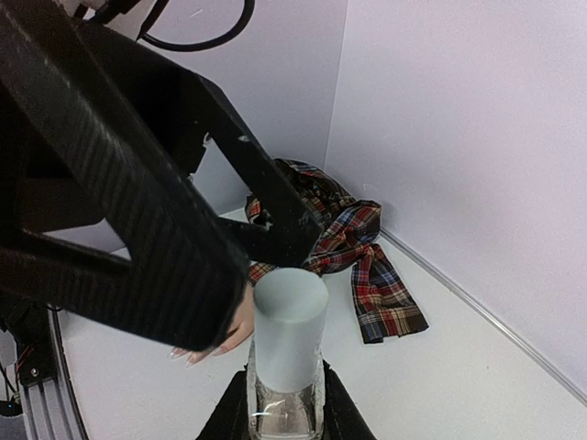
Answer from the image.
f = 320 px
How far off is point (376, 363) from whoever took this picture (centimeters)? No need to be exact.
About 46 cm

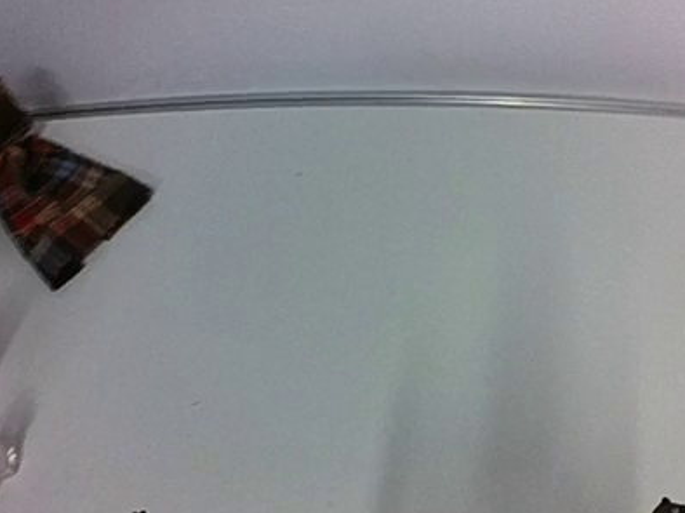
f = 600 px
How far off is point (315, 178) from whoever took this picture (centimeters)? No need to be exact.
About 53 cm

